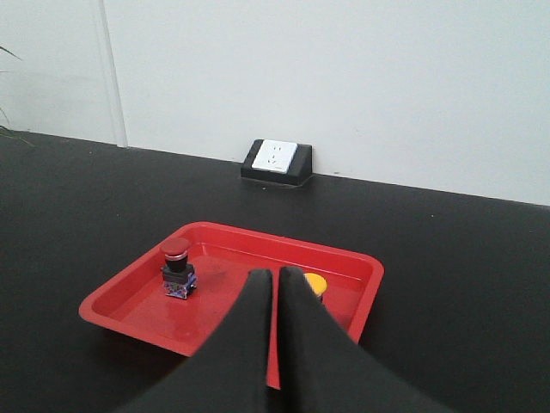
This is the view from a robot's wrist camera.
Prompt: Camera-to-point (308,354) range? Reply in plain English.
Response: I'd say 0.076 meters.

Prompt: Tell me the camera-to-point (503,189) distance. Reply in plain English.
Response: Point (503,189) sits about 0.842 meters away.

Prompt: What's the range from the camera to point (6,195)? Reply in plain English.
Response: Roughly 0.918 meters.

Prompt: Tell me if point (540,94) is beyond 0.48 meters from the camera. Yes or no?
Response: yes

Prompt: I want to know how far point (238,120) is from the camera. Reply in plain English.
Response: Roughly 1.039 meters.

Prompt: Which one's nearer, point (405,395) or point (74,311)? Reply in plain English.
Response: Point (405,395) is in front.

